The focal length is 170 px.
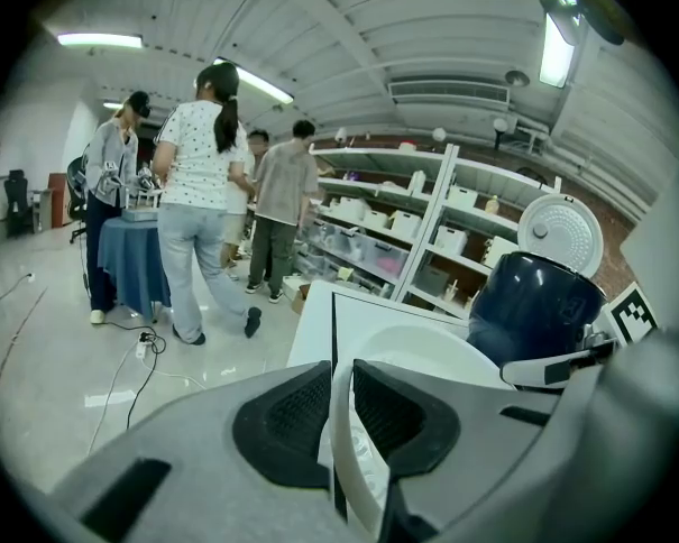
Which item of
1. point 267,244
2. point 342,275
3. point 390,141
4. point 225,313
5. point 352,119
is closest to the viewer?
point 225,313

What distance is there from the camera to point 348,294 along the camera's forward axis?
14.60 inches

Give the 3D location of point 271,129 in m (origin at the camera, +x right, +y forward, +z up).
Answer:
(-1.726, 3.435, 3.632)

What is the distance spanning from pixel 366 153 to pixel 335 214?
815 mm

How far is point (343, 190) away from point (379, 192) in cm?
69.4

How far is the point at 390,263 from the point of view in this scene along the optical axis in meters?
1.56

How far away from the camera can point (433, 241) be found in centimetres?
151.8

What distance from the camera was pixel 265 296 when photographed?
5.449 ft

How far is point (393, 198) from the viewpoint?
176.6 cm

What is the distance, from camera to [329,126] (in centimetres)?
280.0

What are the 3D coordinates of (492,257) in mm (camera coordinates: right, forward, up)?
(1220, 1090, 122)

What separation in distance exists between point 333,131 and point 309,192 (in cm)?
231.3

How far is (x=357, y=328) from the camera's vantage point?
0.27 m

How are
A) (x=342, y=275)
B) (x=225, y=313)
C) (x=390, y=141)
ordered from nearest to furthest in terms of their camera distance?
(x=225, y=313) < (x=342, y=275) < (x=390, y=141)

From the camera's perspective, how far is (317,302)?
0.979 feet

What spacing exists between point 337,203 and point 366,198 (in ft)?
1.56

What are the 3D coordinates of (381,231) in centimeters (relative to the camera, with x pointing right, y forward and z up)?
(42.0, 167.2, 40.5)

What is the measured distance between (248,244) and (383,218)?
2149 millimetres

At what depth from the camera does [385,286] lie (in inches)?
64.23

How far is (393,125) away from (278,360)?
10.180 ft

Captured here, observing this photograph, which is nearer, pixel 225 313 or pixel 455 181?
pixel 225 313

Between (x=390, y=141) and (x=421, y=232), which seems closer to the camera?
(x=421, y=232)

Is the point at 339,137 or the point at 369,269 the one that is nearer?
the point at 369,269
